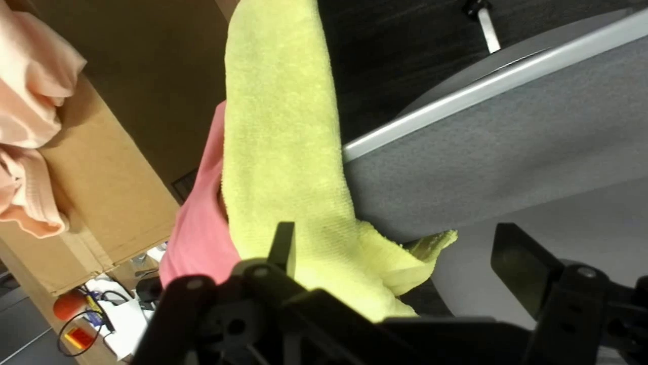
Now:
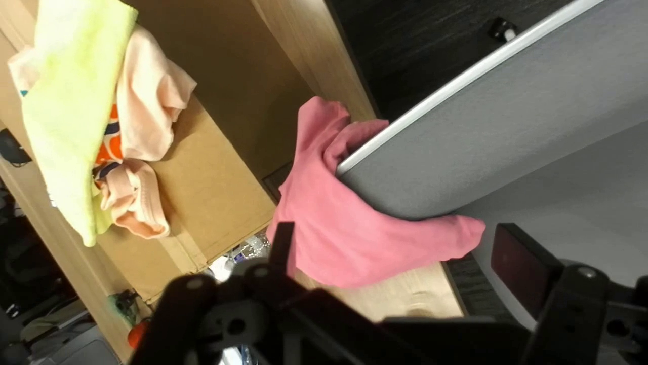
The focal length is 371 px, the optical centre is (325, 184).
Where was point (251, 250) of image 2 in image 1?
hidden
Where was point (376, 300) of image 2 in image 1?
hidden
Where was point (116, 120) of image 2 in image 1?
out of view
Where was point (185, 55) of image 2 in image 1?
[76, 19]
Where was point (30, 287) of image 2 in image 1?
out of view
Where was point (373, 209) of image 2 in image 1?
hidden
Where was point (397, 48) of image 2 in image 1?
[366, 14]
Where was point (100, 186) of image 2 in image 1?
out of view
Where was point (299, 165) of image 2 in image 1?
[194, 193]
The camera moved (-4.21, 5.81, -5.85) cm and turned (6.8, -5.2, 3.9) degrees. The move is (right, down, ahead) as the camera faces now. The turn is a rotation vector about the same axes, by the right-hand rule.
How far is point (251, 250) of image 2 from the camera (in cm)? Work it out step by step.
Match in image 1: hidden, so can't triangulate
Estimated depth ≈ 80.2 cm
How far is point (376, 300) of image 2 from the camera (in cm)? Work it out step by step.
Match in image 1: hidden, so can't triangulate
Estimated depth ≈ 75.1 cm
